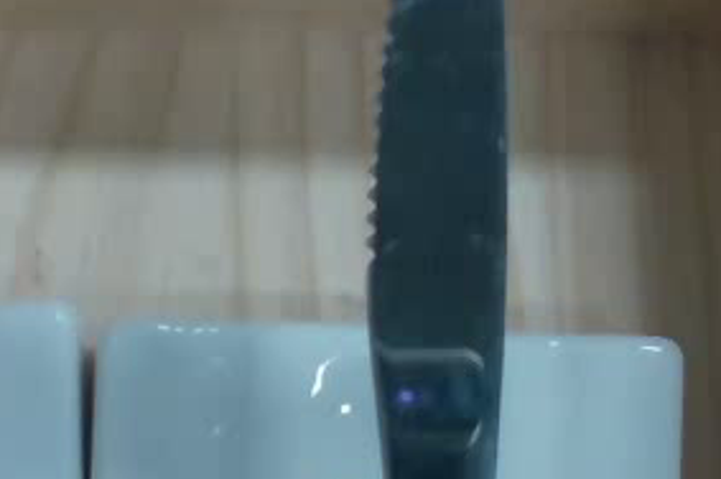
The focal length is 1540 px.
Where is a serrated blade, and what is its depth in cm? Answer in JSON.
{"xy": [442, 121], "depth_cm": 16.8}
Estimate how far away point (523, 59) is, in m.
0.322
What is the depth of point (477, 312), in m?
0.169
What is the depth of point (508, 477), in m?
0.280
